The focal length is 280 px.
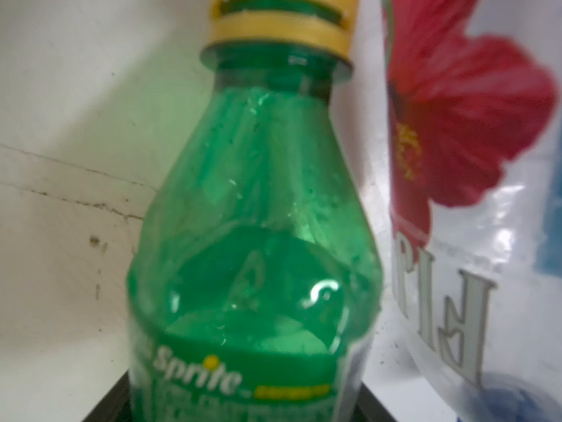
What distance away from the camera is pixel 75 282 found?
9.1 cm

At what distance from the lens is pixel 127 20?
71mm

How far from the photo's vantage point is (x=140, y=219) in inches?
3.52

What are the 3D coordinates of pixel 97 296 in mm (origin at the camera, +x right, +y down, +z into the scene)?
(-71, 31, 95)

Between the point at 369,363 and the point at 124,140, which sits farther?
the point at 369,363

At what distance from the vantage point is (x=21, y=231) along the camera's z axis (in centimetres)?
8.2

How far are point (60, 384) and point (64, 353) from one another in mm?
17

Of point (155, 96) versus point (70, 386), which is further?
point (70, 386)

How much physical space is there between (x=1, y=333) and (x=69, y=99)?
0.09 metres

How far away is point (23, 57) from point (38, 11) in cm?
1.2

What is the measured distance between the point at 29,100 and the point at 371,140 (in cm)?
10.6

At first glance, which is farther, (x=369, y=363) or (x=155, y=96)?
(x=369, y=363)

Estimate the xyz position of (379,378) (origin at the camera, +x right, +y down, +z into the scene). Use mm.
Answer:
(46, 75, 136)

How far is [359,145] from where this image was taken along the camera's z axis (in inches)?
3.84

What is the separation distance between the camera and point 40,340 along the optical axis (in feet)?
0.31

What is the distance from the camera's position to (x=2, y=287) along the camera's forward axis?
0.09 m

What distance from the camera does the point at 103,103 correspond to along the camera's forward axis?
7.6 cm

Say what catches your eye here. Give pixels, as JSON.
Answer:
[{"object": "Sprite bottle", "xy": [252, 242]}]
